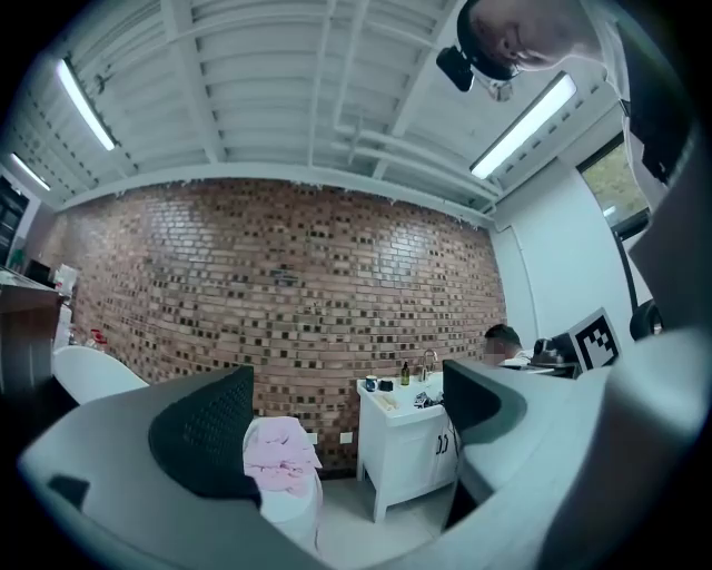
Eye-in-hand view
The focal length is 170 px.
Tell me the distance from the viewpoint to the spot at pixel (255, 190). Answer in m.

1.307m.

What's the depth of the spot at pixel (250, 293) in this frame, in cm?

109.1cm.

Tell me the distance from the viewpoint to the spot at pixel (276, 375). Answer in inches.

38.9in.

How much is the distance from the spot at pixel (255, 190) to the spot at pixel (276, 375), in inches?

61.0in.

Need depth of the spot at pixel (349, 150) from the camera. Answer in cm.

125.5cm.

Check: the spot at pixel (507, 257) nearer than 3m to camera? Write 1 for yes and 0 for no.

1

